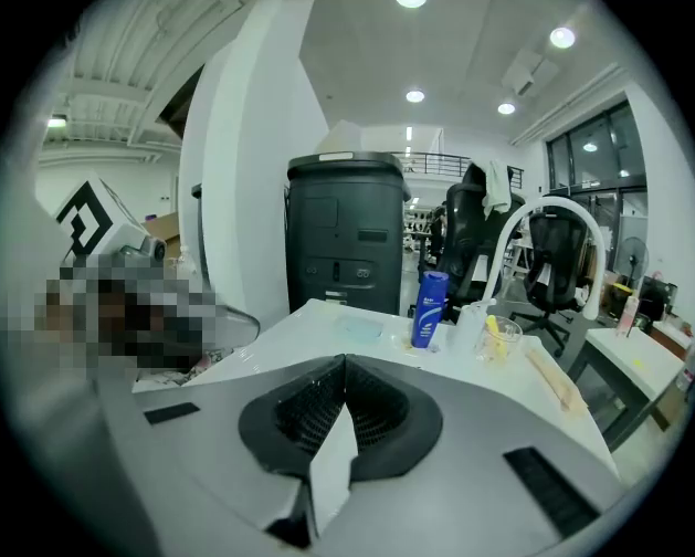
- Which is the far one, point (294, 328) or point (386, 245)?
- Point (386, 245).
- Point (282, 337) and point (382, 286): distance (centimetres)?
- 48 centimeters.
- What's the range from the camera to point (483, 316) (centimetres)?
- 28 centimeters.
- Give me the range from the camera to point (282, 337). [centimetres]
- 37 centimeters.
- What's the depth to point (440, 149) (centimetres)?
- 427 centimeters.
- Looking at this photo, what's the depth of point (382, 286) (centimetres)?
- 72 centimeters.
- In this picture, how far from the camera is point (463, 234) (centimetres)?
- 84 centimeters.
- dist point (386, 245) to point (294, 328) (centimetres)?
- 47 centimeters.
